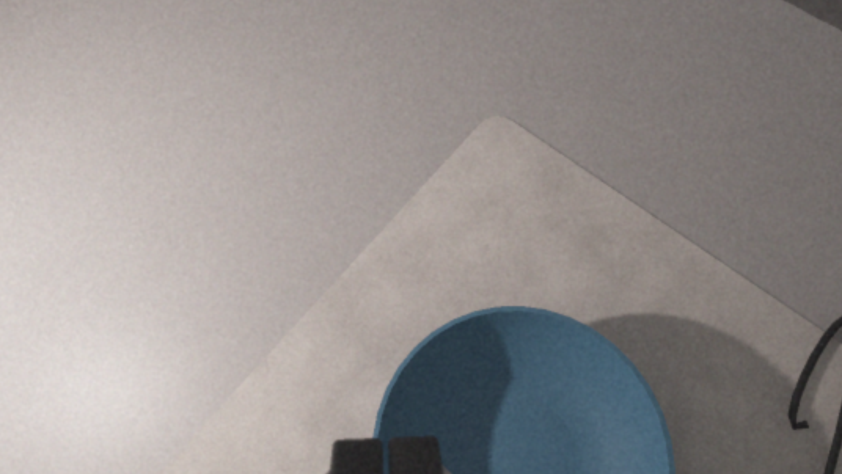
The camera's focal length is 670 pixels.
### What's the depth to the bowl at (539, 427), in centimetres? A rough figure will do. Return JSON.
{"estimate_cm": 40}

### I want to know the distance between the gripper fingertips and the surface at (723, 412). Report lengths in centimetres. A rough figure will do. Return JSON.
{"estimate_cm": 34}

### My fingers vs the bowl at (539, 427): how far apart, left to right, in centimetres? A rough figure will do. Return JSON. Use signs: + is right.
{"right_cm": 10}

